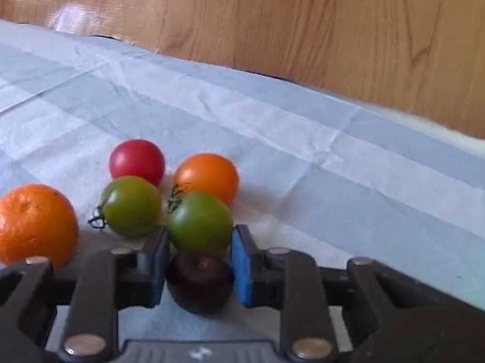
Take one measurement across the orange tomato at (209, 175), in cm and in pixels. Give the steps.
True size ~ 3.1 cm
Edges: (178, 166), (238, 185)
Size in the image = sqrt((238 - 178)**2 + (185 - 166)**2) = 63 px
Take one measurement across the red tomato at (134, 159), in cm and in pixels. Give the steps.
True size ~ 3.0 cm
Edges: (110, 155), (165, 166)
Size in the image = sqrt((165 - 110)**2 + (166 - 155)**2) = 56 px
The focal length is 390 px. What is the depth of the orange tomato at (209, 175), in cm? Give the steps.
Distance = focal length * true size / size in the image = 390 * 3.1 / 63 = 19.2 cm
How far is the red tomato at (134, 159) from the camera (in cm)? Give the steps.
Distance = focal length * true size / size in the image = 390 * 3.0 / 56 = 20.9 cm
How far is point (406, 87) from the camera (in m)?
0.295
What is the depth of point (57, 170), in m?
0.214
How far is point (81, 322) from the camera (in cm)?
6.2
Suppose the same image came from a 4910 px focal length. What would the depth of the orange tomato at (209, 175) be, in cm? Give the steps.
Distance = focal length * true size / size in the image = 4910 * 3.1 / 63 = 241.6 cm
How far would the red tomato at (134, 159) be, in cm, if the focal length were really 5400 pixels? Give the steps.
Distance = focal length * true size / size in the image = 5400 * 3.0 / 56 = 289.3 cm
